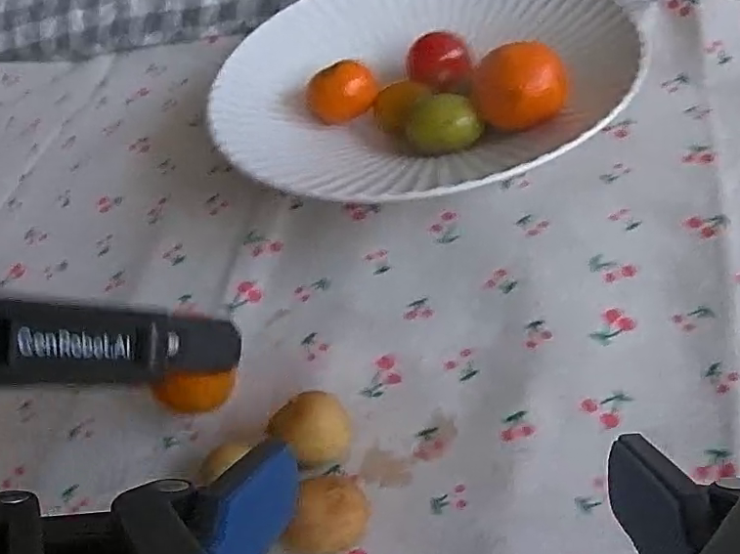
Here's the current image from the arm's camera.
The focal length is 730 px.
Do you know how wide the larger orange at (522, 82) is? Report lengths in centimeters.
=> Approx. 4.2 cm
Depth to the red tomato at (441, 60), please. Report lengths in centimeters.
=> Approx. 34.8 cm
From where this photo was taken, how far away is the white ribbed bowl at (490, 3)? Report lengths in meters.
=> Approx. 0.395 m
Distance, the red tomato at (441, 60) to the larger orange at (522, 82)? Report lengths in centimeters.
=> Approx. 6.7 cm
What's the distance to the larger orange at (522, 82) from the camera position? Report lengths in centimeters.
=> Approx. 29.7 cm
